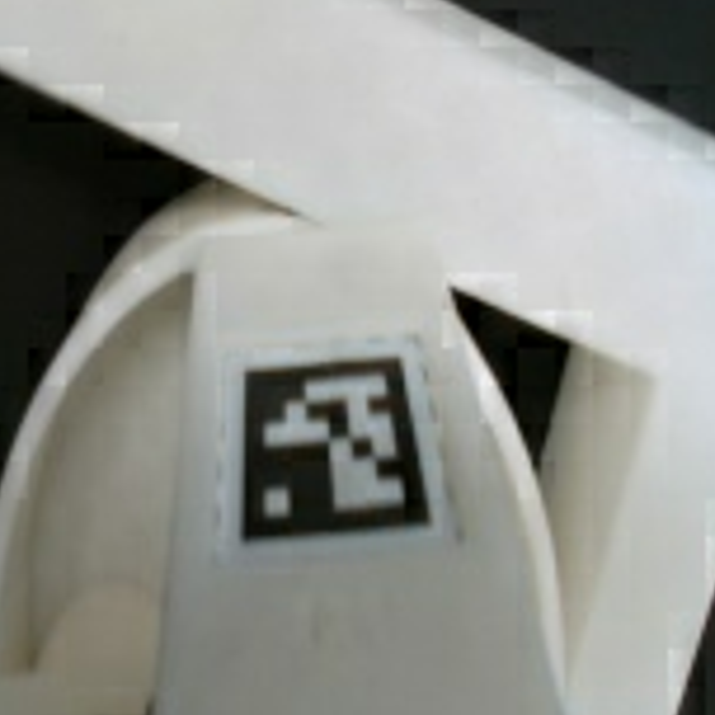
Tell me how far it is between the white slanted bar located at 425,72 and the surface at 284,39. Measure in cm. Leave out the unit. 2.1
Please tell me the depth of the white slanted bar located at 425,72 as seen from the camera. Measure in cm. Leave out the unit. 11.2
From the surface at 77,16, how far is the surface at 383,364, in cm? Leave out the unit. 5.5
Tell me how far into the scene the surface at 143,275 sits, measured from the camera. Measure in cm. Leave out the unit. 10.8
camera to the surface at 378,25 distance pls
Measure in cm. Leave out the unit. 11.0
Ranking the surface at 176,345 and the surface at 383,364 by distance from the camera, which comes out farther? surface at 176,345
